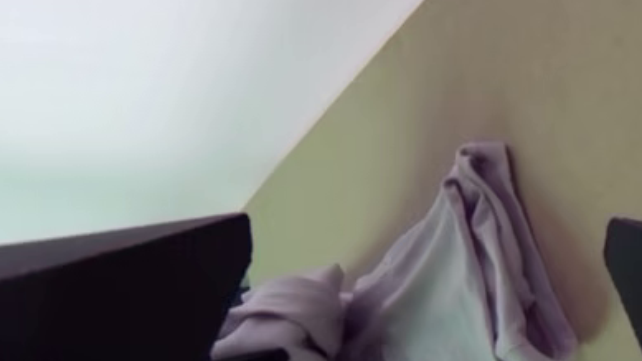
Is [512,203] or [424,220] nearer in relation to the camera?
[512,203]

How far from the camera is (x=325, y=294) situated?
0.514 m

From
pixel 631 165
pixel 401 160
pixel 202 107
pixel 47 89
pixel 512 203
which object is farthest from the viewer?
pixel 202 107

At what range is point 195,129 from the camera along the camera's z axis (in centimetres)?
73.6

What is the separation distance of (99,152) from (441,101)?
508mm

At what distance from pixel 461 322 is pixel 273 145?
0.452 m

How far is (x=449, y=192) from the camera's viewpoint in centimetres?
40.2

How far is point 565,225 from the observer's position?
0.346 metres

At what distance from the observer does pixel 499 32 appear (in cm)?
39.5

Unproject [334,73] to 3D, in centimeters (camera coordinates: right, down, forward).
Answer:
(1.4, -12.4, 64.9)

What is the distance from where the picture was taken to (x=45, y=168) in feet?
2.570

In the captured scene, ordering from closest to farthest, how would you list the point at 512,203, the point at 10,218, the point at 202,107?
1. the point at 512,203
2. the point at 202,107
3. the point at 10,218

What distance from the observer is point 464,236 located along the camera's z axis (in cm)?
39.1

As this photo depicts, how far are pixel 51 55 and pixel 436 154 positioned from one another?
1.326ft

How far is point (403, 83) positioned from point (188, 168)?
17.51 inches

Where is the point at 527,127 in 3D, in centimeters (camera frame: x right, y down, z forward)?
(14.2, -3.5, 37.5)

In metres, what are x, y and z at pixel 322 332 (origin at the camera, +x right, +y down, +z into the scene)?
(-0.002, 0.136, 0.495)

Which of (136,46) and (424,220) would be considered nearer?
(424,220)

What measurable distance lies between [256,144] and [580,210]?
54.0 cm

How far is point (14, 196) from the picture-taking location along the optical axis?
0.870 m

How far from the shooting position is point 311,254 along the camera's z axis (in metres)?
0.749

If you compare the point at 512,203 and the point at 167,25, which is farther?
the point at 167,25

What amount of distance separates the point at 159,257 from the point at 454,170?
35.5cm
